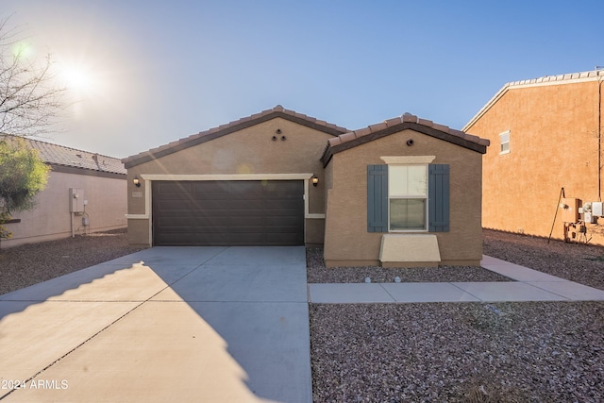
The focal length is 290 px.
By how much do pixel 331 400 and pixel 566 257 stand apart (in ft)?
30.2

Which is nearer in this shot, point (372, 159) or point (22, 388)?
point (22, 388)

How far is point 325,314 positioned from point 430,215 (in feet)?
13.2

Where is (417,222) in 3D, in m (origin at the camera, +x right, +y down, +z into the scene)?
(2.82, 0.51, 6.99)

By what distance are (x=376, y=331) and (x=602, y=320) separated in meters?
3.25

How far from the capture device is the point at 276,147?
9984 mm

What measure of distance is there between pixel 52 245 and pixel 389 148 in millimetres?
12112

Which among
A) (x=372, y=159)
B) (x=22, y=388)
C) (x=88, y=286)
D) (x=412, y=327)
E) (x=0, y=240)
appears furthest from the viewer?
(x=0, y=240)

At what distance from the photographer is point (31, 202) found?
9.06m

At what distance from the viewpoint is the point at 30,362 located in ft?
9.86

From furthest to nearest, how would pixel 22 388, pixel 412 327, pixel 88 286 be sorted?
pixel 88 286 → pixel 412 327 → pixel 22 388

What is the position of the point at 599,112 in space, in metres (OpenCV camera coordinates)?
(10.02, -2.99, 9.66)

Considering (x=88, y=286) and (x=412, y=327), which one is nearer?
(x=412, y=327)

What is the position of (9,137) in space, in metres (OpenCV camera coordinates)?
(-8.67, -1.90, 8.52)

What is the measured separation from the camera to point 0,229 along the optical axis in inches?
344

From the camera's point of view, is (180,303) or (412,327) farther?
(180,303)

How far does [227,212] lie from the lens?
10094 mm

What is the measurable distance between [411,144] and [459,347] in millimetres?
4802

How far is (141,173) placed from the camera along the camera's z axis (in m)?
10.1

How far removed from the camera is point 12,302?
15.3 feet

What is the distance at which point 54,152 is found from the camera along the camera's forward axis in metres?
13.8

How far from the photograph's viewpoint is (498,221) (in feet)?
46.4

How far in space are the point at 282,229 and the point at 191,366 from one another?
282 inches
